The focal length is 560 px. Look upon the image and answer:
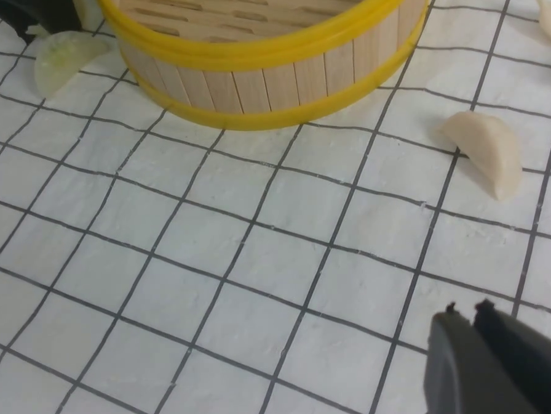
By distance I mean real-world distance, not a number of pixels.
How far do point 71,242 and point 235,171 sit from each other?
0.365ft

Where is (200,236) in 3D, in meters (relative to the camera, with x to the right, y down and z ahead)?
(-0.044, 0.017, 0.329)

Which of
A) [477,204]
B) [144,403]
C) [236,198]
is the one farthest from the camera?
[236,198]

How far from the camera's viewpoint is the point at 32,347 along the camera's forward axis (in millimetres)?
305

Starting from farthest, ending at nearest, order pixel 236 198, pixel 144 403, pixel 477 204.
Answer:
pixel 236 198 > pixel 477 204 > pixel 144 403

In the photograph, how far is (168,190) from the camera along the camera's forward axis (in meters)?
0.351

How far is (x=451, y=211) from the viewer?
31.4 centimetres

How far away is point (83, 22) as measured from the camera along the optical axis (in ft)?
1.457

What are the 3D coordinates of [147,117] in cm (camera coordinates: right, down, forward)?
(-8.9, -6.2, 38.7)

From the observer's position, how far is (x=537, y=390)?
0.085 meters

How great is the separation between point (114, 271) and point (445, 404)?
26.9 cm

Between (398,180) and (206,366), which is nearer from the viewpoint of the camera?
(206,366)

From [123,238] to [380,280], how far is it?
0.154 m

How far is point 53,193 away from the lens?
1.195 ft

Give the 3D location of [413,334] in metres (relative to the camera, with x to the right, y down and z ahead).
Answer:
(0.068, 0.063, 0.280)

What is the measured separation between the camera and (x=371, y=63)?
34.9 cm

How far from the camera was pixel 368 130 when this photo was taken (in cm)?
35.2

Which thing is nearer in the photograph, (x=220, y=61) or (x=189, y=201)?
(x=220, y=61)

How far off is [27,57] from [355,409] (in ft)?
1.206

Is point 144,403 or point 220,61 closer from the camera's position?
point 144,403

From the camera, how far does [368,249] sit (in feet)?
1.012

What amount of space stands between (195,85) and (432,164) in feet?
0.489

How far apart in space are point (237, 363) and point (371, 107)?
183 millimetres
